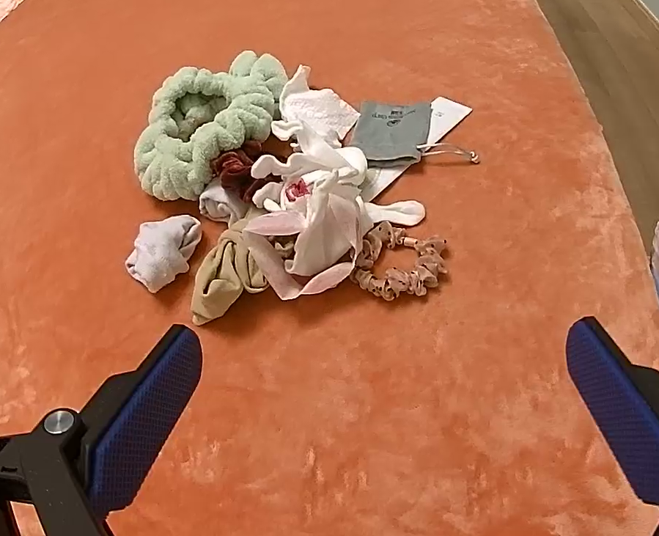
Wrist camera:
### What's the range from the camera to the bed at x=350, y=9? Tell me briefly.
I'd estimate 23.2 inches.

### What's nearer the camera in this picture, the spot at x=217, y=406 or the spot at x=632, y=70? Tell me briefly.
The spot at x=217, y=406 is closer to the camera.

### Tell which is farther away: the crumpled tissue at x=325, y=211 or the spot at x=200, y=187. Tell me briefly.
It would be the spot at x=200, y=187.

